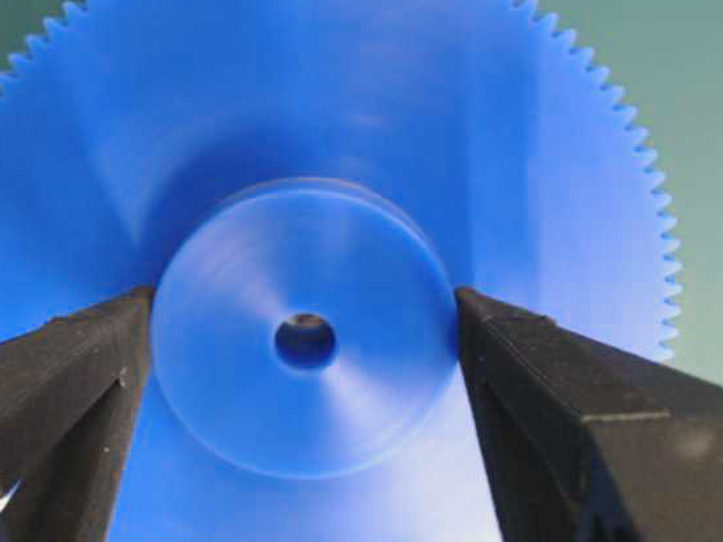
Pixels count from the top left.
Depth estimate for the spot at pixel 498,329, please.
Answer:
13.2 centimetres.
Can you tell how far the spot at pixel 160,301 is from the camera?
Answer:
15.7 centimetres.
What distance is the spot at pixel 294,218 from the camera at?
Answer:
15.6 centimetres.
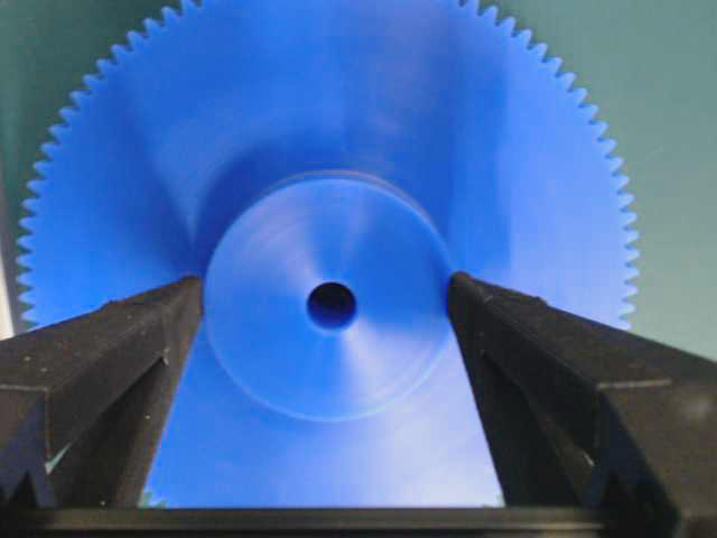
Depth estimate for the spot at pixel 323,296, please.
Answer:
17.7 centimetres.
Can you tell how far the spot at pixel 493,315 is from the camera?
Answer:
13.3 centimetres.
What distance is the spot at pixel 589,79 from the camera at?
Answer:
18.2 centimetres.
